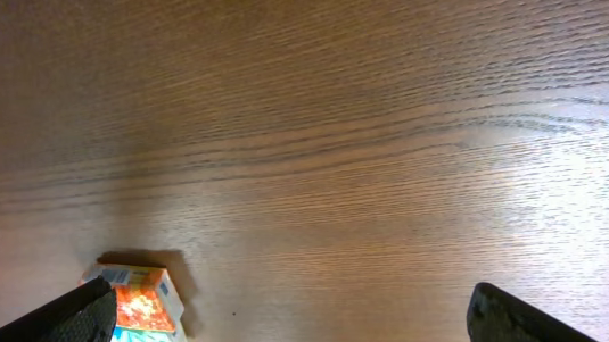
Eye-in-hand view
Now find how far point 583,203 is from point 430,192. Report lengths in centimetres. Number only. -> 7.7
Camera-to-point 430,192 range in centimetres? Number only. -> 21.2
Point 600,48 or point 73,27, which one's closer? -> point 600,48
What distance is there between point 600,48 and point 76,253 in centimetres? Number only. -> 37.7
